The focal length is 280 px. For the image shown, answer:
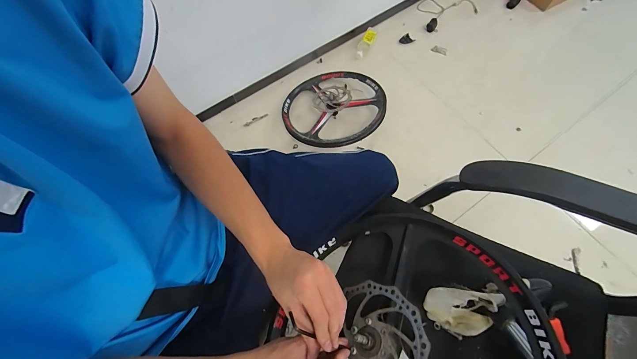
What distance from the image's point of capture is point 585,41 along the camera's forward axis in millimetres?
1383

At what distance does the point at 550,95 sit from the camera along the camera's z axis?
4.652 ft

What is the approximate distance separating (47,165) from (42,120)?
0.031 meters

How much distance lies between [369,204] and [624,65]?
63.90 inches

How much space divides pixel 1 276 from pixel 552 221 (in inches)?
52.46

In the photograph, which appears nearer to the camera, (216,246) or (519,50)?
(216,246)

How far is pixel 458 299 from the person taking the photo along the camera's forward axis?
1.337ft

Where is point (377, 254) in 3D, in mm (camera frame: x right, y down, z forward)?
(106, 136, 503)

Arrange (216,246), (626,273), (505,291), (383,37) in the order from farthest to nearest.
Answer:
(383,37) → (626,273) → (216,246) → (505,291)

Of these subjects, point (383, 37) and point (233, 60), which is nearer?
point (233, 60)

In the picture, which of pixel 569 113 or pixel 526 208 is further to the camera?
pixel 569 113

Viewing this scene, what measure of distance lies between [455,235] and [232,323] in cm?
38.0

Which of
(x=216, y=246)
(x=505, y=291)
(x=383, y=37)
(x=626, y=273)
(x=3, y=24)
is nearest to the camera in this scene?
(x=3, y=24)

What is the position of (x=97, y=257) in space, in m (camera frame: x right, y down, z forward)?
(-0.210, 0.075, 0.265)

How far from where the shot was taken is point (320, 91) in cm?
117.2

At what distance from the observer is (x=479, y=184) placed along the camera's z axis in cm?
38.5

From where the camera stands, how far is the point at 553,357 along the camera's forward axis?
30.8cm

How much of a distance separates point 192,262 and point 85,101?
0.262 metres

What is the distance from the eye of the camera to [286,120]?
1.122m

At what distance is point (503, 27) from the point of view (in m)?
1.438

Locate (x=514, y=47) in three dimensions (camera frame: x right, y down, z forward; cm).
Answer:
(103.5, -69.7, 146.2)

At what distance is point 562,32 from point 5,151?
2030mm

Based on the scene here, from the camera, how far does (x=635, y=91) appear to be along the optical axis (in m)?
1.236
